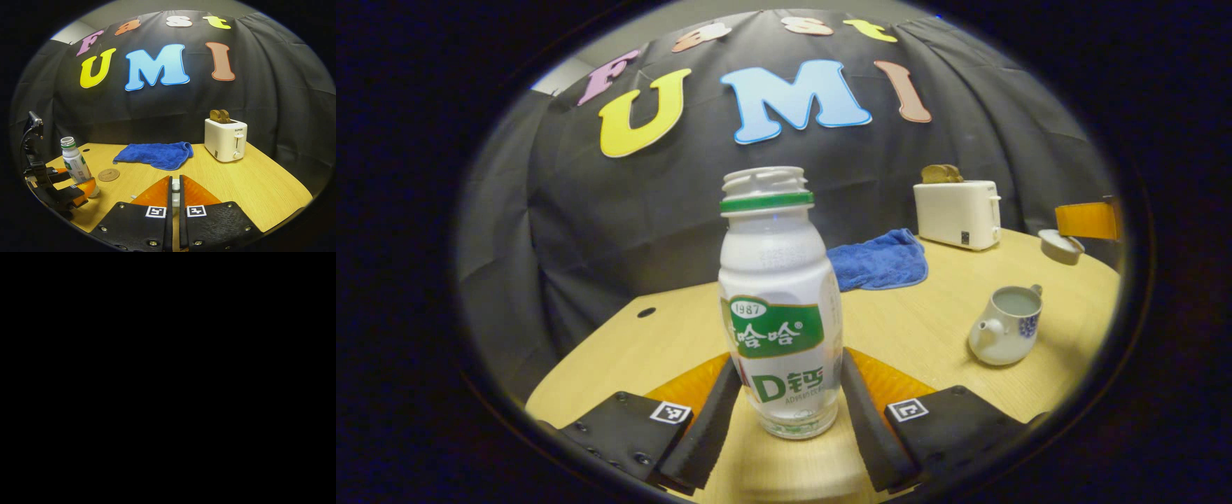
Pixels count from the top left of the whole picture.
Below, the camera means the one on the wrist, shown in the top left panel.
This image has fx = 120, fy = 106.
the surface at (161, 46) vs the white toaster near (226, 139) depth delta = 193 millimetres
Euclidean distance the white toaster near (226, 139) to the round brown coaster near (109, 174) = 458 millimetres
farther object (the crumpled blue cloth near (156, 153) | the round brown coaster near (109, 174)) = The crumpled blue cloth
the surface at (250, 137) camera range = 559 millimetres
